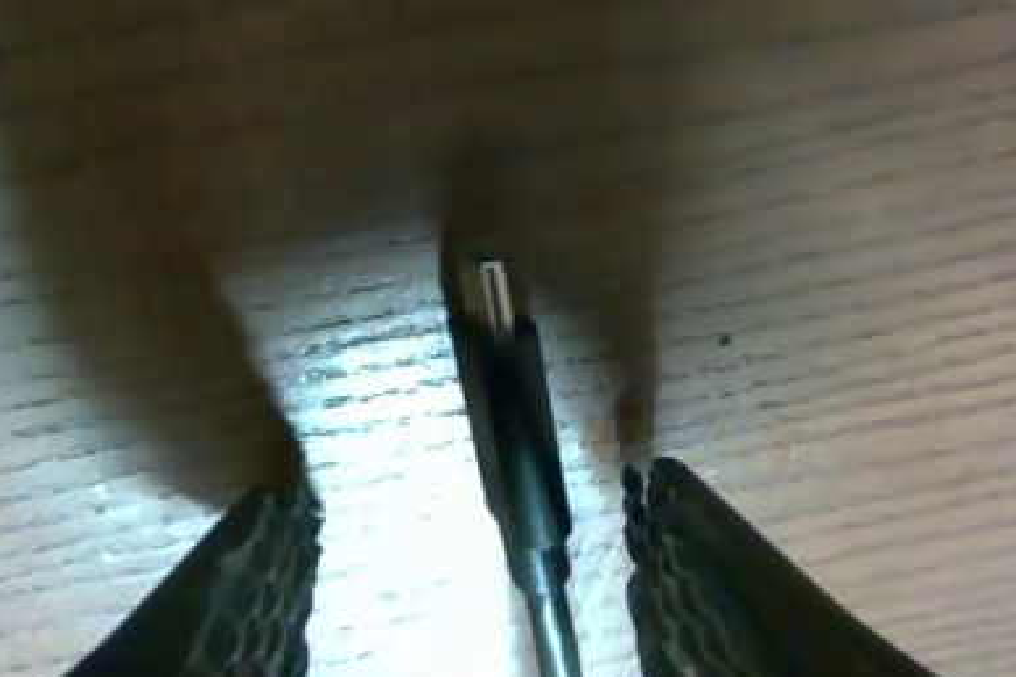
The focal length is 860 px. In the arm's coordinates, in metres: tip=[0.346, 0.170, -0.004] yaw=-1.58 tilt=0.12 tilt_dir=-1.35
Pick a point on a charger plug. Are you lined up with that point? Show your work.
Charger plug: pixel (508, 400)
Where the gripper would land: (435, 511)
Offset right in the image ≈ 0.006 m
Offset up in the image ≈ 0.021 m
Image right, in the arm's axes = (cos(yaw), sin(yaw)) = (cos(-1.58), sin(-1.58)) = (-0.009, -1.000)
Image up, in the arm's axes = (-sin(yaw), cos(yaw)) = (1.000, -0.009)
Move = offset right * image right + offset up * image up = 0.006 * (-0.009, -1.000) + 0.021 * (1.000, -0.009) = (0.021, -0.006) m
Goal = tip + move = (0.346, 0.170) + (0.021, -0.006) = (0.367, 0.164) m
Distance to move = sqrt(0.021^2 + (-0.006)^2) = 0.022 m
Lined up (within 0.02 m)? 0.022 >= 0.02, so no
